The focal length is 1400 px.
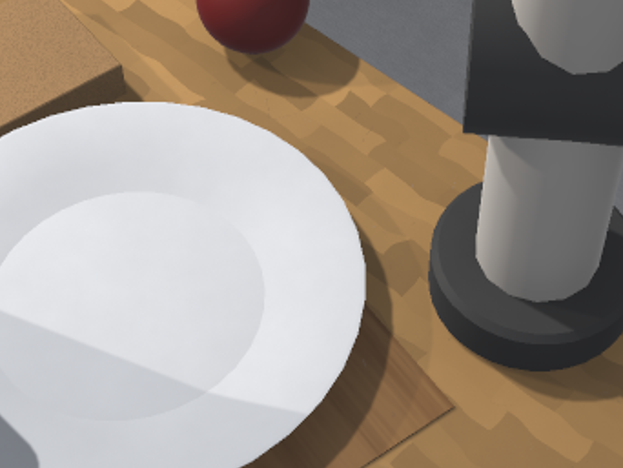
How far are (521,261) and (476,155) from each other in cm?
14.7

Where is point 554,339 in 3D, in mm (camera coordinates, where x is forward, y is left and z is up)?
(745, -130, -57)

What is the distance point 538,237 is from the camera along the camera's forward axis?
713mm

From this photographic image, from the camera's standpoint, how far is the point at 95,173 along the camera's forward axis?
849mm

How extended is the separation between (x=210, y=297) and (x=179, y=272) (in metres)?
0.026

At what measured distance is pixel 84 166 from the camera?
85.0 centimetres

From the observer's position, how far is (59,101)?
86.5cm

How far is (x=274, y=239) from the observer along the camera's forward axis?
32.18 inches

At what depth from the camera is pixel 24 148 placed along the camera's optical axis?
2.783 feet

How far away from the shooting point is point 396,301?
80.1 cm

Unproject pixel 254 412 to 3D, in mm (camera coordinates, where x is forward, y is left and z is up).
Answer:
(742, 30, -93)

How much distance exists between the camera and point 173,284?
2.638 ft

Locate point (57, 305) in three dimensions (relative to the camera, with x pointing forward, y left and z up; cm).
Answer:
(79.7, 14.2, -3.9)

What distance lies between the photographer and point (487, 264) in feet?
2.493
